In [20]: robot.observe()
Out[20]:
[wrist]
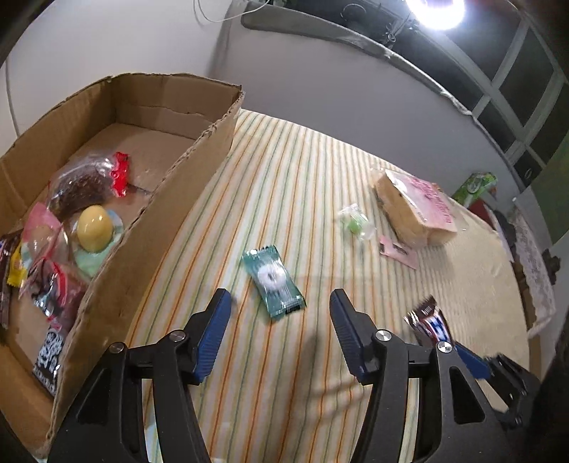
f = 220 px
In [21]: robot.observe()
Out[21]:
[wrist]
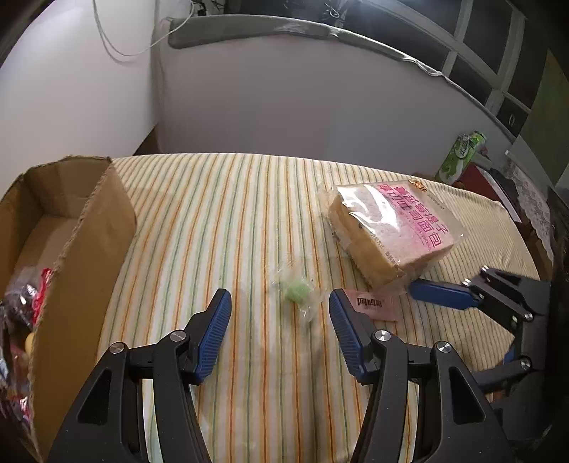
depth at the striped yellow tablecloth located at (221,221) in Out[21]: 166 mm
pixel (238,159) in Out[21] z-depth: 216 mm
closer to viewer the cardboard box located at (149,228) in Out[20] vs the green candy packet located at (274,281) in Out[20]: the cardboard box
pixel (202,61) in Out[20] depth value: 413 mm
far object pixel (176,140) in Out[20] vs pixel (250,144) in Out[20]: pixel (250,144) in Out[20]
